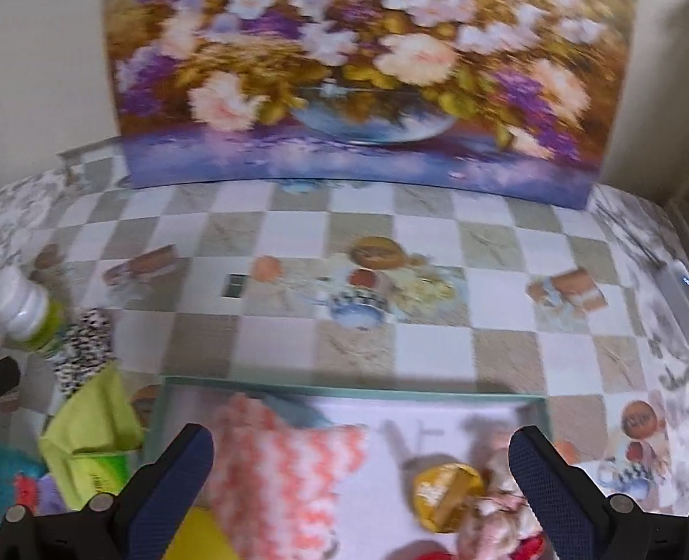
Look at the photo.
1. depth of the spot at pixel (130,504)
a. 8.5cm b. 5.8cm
b
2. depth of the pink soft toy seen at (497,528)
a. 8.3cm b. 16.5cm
b
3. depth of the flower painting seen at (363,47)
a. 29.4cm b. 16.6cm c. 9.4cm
a
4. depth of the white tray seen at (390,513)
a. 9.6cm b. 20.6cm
b
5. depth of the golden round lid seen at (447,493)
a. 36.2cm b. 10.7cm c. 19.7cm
c
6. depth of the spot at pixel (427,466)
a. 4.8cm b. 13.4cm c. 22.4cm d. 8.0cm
c
